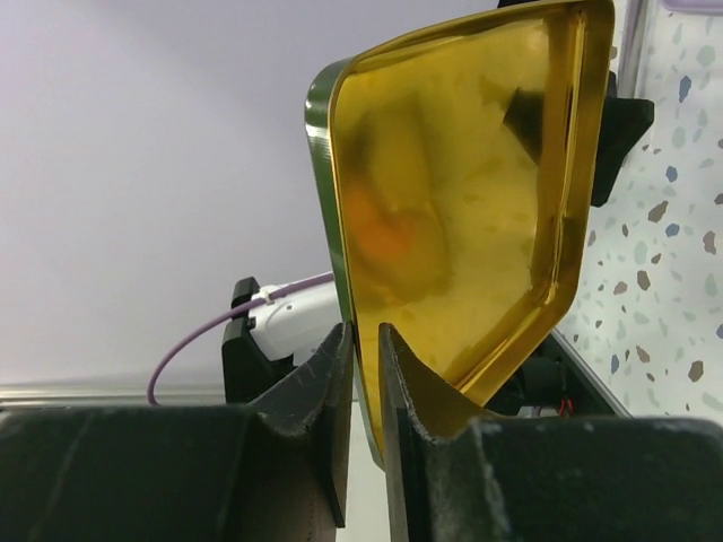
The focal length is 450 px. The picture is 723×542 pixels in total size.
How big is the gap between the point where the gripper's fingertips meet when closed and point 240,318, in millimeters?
296

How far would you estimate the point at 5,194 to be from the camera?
664 millimetres

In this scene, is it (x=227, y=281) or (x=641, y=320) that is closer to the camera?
(x=641, y=320)

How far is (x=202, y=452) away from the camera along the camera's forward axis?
1.44 inches

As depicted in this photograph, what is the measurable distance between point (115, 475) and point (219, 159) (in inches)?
27.55

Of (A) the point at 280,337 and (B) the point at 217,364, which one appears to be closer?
(A) the point at 280,337

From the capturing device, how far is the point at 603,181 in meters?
0.25

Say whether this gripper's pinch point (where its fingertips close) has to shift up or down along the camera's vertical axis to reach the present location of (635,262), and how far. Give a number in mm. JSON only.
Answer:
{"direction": "up", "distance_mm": 33}

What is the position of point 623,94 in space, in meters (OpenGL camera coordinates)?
(0.266, 0.194, -0.463)

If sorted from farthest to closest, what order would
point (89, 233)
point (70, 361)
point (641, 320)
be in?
point (70, 361) > point (89, 233) > point (641, 320)

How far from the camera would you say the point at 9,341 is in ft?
2.55

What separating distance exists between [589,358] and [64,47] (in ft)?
2.56

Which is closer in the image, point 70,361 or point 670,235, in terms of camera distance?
point 670,235

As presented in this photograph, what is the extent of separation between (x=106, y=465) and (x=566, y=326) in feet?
1.97

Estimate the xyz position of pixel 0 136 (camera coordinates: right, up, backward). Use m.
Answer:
(-0.528, 0.203, -0.627)

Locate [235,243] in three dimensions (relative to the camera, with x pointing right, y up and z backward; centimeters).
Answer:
(-22.3, 5.7, -73.4)

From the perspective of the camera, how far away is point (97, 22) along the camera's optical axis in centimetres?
57.8

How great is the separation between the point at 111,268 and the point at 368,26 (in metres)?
0.56

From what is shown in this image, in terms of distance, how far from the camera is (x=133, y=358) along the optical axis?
2.683 ft

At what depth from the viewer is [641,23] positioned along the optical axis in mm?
437

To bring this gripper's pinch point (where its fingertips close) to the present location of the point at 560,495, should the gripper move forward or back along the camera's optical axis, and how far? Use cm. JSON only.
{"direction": "back", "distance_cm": 11.7}

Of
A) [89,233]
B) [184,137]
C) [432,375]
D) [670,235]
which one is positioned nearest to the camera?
[432,375]

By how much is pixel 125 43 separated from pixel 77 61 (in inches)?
2.85

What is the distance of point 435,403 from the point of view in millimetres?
82

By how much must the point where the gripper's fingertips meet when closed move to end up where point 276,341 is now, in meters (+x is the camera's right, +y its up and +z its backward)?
(-0.088, -0.042, -0.270)

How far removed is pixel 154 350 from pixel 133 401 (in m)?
0.11

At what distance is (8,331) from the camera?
30.22 inches
